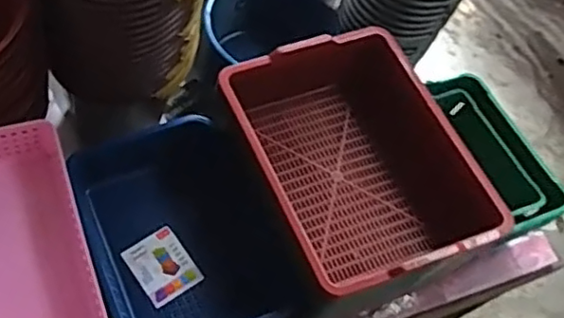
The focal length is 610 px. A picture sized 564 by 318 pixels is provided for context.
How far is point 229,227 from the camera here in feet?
3.135

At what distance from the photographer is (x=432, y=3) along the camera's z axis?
1.178m

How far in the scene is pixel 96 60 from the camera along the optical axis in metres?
0.934

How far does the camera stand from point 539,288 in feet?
5.981

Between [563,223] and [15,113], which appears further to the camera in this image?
[563,223]

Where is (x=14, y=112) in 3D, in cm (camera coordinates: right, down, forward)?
(-40.1, -7.2, 85.4)

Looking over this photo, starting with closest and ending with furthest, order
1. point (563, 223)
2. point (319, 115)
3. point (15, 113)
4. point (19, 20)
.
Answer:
point (19, 20) → point (15, 113) → point (319, 115) → point (563, 223)

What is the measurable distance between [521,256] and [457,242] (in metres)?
0.495

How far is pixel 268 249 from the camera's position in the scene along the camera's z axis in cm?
92.0

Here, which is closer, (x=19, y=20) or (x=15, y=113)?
(x=19, y=20)

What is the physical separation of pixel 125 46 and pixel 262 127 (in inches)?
10.11

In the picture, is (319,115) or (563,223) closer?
(319,115)

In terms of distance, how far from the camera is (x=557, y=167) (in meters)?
2.017

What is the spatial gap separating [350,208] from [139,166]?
0.337 metres

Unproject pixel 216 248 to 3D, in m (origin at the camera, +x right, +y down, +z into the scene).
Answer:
(-0.106, 0.140, 0.949)

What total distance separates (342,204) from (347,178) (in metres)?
0.049

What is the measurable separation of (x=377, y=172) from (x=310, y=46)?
22.7 centimetres

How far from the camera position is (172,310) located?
89.6cm

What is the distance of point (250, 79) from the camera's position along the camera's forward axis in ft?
3.157

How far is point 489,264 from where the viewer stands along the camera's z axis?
1.312m

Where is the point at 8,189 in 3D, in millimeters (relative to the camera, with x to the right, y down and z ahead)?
(-390, 42, 806)

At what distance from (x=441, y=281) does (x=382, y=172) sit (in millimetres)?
354

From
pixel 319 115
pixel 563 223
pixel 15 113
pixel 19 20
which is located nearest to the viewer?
pixel 19 20
